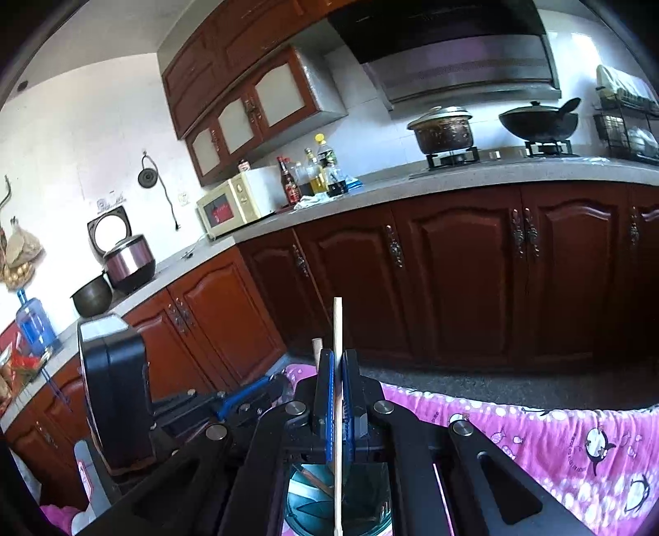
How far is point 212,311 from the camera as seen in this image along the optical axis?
107.7cm

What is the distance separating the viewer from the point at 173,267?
37.38 inches

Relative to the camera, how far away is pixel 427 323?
88.9cm

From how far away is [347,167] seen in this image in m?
1.281

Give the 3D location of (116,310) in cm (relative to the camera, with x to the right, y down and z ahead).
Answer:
(-81.6, 6.6, 70.3)

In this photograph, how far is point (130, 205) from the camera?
110.5cm

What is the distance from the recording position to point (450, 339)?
0.875 metres

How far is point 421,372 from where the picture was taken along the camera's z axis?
104.6 centimetres

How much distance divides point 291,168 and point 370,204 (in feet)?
2.141

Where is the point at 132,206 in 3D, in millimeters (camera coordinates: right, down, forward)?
(-1208, -520, 1115)

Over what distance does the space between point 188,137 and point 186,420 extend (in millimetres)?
1923

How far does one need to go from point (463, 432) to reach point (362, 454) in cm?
3.2

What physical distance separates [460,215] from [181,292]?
108.2 cm

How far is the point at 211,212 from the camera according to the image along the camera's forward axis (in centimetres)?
142.5

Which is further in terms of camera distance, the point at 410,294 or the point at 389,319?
the point at 389,319

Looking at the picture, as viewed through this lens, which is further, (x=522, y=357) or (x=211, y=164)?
(x=211, y=164)
